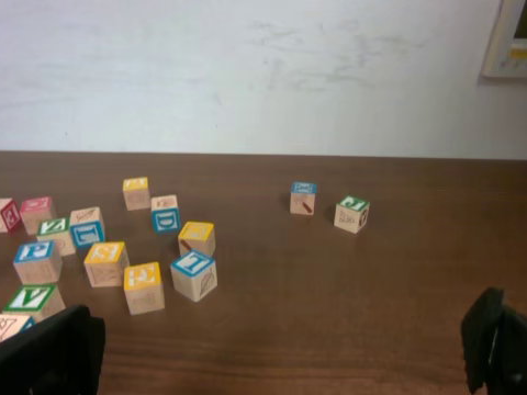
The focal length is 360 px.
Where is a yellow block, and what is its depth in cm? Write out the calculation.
Position in the image: (142, 274)
Opposite edges: (125, 279), (159, 273)
Apparent span = sqrt((159 - 125)^2 + (279 - 273)^2) = 35 px
True span: about 2.9 cm
Depth = focal length * true span / apparent span = 360 * 2.9 / 35 = 29.8 cm
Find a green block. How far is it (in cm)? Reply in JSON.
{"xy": [32, 296], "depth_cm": 29.4}
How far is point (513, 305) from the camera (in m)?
0.331
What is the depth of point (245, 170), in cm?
58.1
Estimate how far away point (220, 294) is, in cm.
33.9
